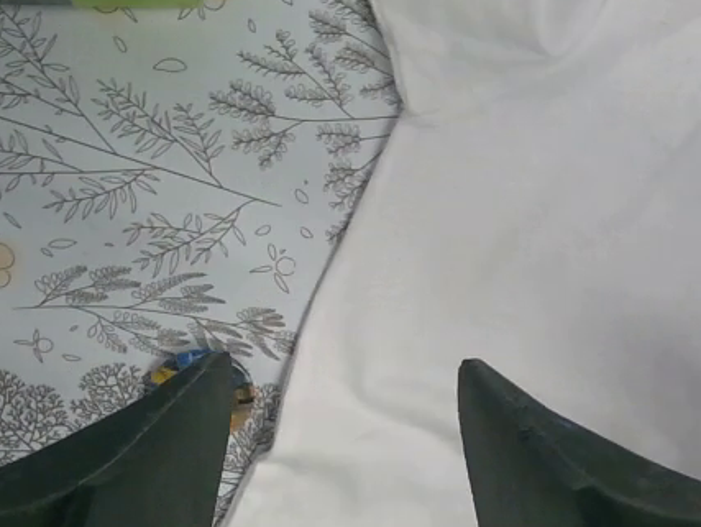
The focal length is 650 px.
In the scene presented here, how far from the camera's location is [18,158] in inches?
8.90

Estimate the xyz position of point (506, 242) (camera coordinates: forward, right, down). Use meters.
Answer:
(0.296, 0.071, -0.010)

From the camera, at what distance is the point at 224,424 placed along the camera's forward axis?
147 mm

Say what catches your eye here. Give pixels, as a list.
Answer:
- brooch [191,358]

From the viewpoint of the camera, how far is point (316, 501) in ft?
0.950

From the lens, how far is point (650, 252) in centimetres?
32.7

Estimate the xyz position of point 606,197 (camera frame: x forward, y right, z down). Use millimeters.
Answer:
(311, 123, -31)

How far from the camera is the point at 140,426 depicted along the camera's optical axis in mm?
97

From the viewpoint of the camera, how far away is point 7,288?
0.764 feet

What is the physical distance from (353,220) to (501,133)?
3.01 inches

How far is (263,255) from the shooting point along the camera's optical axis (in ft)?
0.860

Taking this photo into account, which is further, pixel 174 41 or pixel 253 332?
pixel 253 332

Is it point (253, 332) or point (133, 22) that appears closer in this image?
point (133, 22)

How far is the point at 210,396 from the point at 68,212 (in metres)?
0.138

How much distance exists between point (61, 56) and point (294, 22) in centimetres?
8.5

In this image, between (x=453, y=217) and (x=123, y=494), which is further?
(x=453, y=217)

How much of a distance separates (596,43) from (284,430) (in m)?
0.206

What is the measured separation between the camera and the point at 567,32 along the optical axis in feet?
0.809
